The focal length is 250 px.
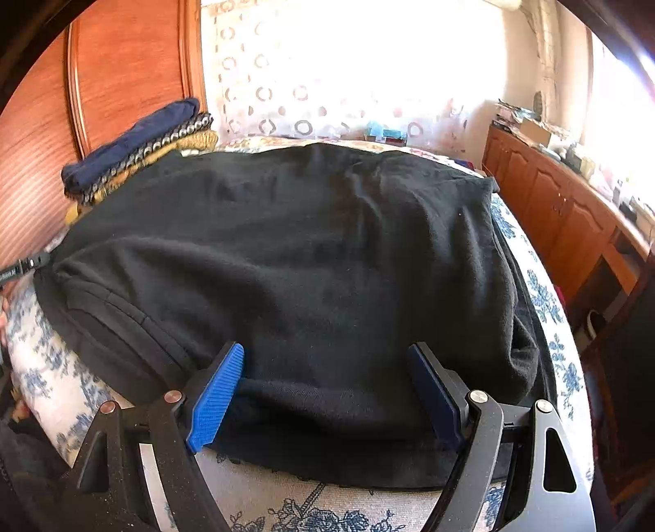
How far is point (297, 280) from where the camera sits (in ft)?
0.506

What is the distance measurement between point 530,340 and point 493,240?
87mm

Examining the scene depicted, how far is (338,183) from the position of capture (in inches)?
9.09

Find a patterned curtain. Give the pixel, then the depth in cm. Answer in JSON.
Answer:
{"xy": [328, 82], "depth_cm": 154.0}

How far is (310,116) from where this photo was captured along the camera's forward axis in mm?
1770

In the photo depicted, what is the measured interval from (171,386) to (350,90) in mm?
2143

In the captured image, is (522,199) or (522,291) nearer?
(522,291)

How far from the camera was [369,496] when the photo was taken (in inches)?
3.44

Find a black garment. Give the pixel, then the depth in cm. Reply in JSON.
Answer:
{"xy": [311, 262], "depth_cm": 16.7}

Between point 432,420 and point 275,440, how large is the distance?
0.238ft

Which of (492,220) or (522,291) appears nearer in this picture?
(522,291)

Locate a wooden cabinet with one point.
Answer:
[553, 205]

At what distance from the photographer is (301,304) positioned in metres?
0.141

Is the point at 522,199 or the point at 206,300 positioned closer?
the point at 206,300

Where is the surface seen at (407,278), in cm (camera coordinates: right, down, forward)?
(4.9, -0.2, 15.0)

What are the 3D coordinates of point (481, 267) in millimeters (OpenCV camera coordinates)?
(98, -9, 141)

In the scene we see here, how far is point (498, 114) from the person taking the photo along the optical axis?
1.355 metres

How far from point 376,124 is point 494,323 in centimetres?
207.4

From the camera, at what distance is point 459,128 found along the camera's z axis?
5.172ft

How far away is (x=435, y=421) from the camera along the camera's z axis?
0.248 feet
